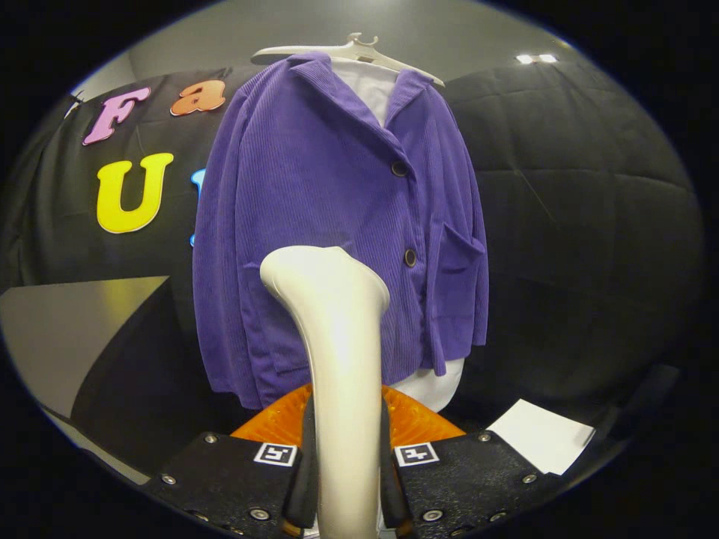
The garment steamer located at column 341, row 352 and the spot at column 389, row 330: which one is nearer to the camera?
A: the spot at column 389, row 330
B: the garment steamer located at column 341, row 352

B

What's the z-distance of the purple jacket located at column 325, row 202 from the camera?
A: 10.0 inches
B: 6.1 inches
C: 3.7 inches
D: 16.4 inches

A

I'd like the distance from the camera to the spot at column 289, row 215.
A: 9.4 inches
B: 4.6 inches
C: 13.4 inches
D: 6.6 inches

A

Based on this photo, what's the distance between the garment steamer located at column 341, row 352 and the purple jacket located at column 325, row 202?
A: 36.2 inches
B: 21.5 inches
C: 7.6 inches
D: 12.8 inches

C

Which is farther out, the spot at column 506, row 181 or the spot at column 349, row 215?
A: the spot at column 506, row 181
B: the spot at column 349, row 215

A

